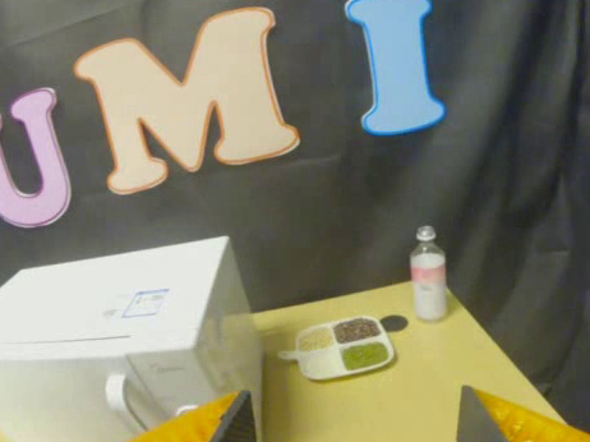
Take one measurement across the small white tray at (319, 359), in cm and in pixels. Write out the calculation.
Actual size ≈ 15.4 cm
Edges: (295, 360), (388, 336)
Apparent size = √((388 − 295)² + (360 − 336)²) = 96 px
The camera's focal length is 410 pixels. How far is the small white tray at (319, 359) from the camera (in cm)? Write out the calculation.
Distance from the camera = focal length × actual size ÷ apparent size = 410 × 15.4 ÷ 96 = 65.8 cm
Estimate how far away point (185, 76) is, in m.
0.587
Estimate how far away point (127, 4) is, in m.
0.522
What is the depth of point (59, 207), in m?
0.632
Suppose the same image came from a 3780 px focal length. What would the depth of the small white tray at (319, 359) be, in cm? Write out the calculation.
Distance from the camera = focal length × actual size ÷ apparent size = 3780 × 15.4 ÷ 96 = 606.4 cm
